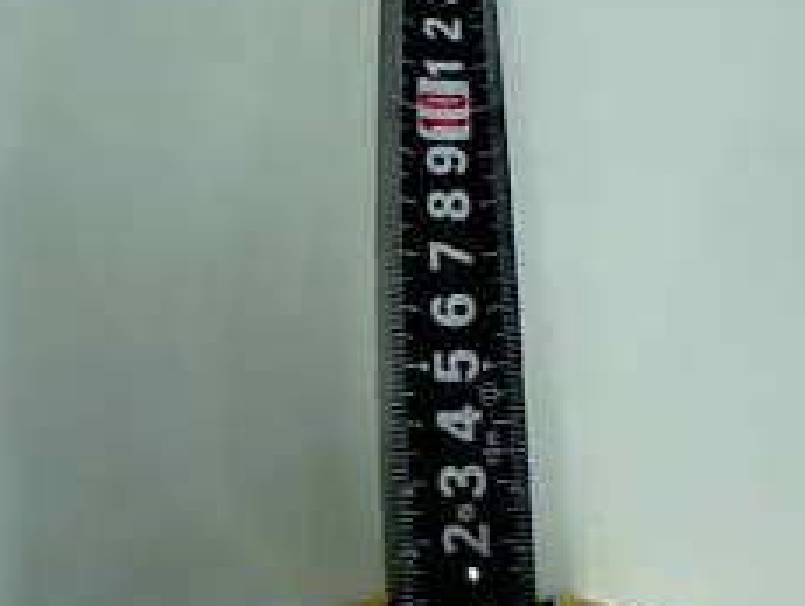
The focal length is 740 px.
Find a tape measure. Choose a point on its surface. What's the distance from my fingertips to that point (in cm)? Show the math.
Where the fingertips would meet: at (501, 595), depth ≈ 12.5 cm
Tape measure: at (456, 443), depth ≈ 11.4 cm
Forward = object depth − fingertip depth = 11.4 − 12.5 = -1.1 cm
Right of the fingertips ≈ -0.8 cm
Down from the fingertips ≈ -3.3 cm
Distance = √(forward² + right² + down²) = √((-1.1)² + (-0.8)² + (-3.3)²) = 3.6 cm
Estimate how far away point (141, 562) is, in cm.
12.8
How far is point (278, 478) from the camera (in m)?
0.13
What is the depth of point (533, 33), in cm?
16.0
